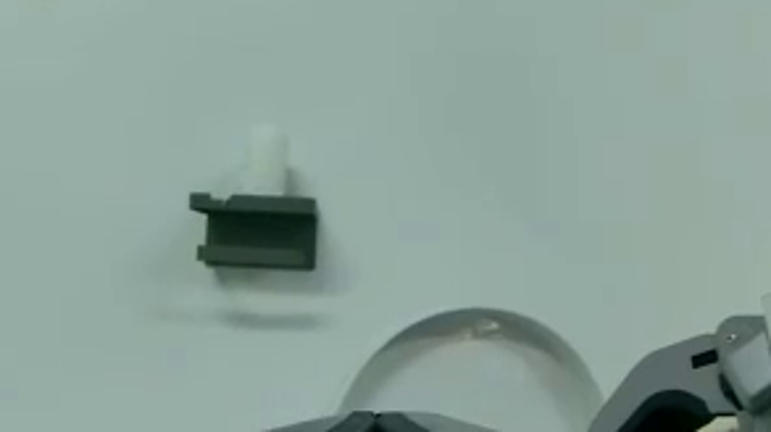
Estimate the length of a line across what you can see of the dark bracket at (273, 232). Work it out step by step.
Real size ≈ 16.7 cm
Opposite edges: (205, 230), (315, 234)
Apparent size = √((315 − 205)² + (234 − 230)²) = 110 px
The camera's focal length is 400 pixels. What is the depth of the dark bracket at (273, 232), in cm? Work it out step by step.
Depth = focal length × real size / apparent size = 400 × 16.7 / 110 = 60.7 cm
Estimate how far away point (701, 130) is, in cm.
67.6
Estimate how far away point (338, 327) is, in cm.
57.4
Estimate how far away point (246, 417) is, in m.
0.546
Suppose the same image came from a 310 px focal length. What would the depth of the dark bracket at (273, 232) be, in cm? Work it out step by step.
Depth = focal length × real size / apparent size = 310 × 16.7 / 110 = 47.1 cm
